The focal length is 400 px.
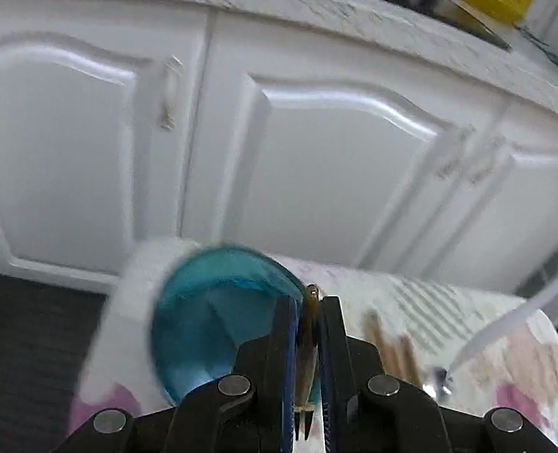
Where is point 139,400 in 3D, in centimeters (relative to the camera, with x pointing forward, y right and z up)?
(31.1, -12.3, -15.2)

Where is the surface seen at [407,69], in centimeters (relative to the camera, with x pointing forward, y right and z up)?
(48.7, 17.0, 21.1)

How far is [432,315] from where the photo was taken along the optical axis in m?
0.453

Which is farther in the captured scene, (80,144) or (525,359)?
(80,144)

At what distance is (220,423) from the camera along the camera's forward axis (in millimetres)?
72

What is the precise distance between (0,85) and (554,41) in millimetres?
1343

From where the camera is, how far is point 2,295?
2.565ft

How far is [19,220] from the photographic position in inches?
26.03

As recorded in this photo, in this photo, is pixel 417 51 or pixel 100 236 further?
pixel 100 236

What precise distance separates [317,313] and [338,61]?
43.6cm

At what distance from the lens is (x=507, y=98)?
1.705ft

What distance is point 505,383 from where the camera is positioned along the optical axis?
405 millimetres

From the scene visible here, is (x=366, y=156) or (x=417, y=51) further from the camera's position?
(x=366, y=156)

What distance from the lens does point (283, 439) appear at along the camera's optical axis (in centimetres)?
7.2

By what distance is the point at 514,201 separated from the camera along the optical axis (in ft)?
2.292

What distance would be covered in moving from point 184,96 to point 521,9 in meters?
0.869

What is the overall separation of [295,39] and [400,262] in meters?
0.536

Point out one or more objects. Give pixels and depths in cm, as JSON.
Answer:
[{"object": "dark floor mat", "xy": [11, 374], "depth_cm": 67.7}, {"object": "brown-handled fork", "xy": [307, 361], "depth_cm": 11.9}, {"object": "blue bowl", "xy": [212, 316], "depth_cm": 28.0}]
